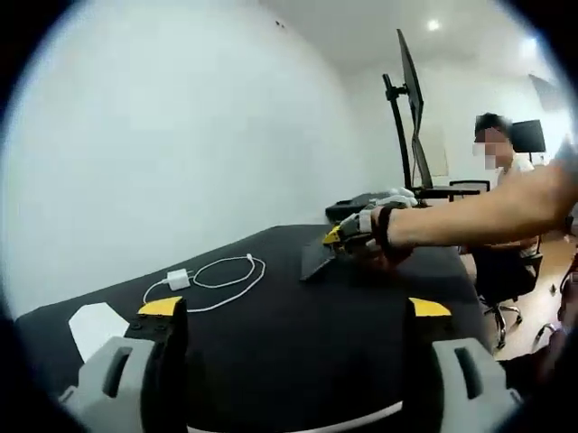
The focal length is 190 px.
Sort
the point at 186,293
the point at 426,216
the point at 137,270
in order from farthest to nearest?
1. the point at 137,270
2. the point at 186,293
3. the point at 426,216

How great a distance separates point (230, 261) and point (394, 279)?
38.4cm

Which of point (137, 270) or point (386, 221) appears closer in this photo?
point (386, 221)

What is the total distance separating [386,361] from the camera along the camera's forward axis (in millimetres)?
119

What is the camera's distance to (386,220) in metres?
0.26

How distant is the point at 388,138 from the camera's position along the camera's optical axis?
1794 mm

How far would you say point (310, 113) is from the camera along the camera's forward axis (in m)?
1.15

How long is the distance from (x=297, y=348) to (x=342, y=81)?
2.45m

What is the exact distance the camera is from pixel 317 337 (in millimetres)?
175

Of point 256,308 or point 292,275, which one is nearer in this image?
point 256,308

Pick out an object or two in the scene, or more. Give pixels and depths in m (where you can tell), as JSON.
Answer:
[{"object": "white charger", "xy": [177, 280], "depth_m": 0.312}, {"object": "white power strip", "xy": [97, 322]}, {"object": "desk", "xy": [271, 342], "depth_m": 0.175}, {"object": "phone", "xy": [318, 257], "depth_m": 0.363}]

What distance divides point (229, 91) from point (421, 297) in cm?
89.2

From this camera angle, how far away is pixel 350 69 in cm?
169.7

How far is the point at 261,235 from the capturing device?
719mm

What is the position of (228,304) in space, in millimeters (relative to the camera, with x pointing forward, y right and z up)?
(261, -99, -135)

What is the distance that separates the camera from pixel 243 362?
0.14 metres

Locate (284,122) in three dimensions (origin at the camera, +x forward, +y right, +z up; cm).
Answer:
(93.4, -4.5, 50.8)

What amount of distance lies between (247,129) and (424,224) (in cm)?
74.8
